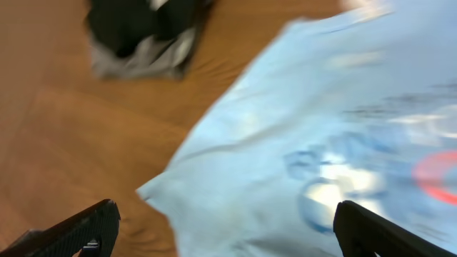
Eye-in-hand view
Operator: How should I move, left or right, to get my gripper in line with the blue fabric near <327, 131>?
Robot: Right, that's it.
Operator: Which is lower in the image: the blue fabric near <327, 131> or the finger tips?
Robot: In the image, the finger tips appear lower than the blue fabric near <327, 131>.
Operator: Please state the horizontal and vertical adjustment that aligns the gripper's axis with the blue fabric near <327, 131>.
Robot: Shift 4.6 in to the right and 1.8 in down.
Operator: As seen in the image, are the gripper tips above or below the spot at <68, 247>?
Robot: The gripper tips appear above the spot at <68, 247> in the image.
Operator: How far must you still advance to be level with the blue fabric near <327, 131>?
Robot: 6.9 in more.
